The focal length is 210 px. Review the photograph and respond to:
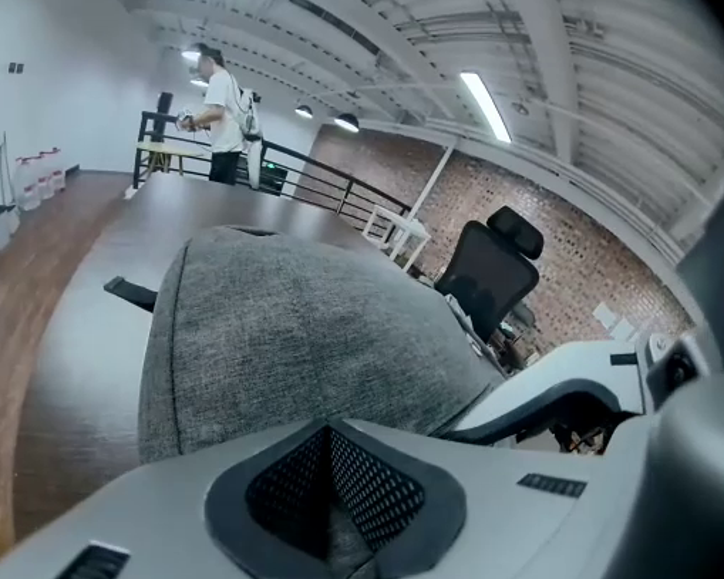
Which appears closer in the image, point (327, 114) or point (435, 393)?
point (435, 393)

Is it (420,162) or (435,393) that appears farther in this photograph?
(420,162)

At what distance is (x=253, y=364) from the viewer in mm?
95

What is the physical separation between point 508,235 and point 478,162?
3.061 m

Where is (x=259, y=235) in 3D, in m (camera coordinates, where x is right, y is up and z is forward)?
(-0.083, 0.046, 0.163)

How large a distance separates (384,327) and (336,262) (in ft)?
0.219

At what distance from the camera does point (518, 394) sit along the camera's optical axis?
0.098 meters

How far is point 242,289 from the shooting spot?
12.0cm

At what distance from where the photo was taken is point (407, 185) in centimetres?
405.8

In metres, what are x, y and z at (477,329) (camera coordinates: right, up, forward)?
(0.659, -0.216, 1.159)

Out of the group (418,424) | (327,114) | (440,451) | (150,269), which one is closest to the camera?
(440,451)

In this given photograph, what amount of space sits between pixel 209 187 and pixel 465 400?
77.8 centimetres

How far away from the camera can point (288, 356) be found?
10.4cm

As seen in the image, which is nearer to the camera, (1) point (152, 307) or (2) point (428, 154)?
(1) point (152, 307)

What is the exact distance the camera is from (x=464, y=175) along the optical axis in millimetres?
3419

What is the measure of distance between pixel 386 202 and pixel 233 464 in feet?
14.100

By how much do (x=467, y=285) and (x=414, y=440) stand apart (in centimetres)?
121.9

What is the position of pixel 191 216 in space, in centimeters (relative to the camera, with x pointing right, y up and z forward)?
(-34.2, 15.7, 34.8)

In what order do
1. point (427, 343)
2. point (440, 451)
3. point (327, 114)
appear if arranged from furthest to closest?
point (327, 114) > point (427, 343) > point (440, 451)

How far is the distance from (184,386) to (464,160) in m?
4.481

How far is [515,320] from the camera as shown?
2827mm

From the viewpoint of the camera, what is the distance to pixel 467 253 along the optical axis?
1144 millimetres

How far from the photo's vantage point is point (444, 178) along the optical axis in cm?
363.2
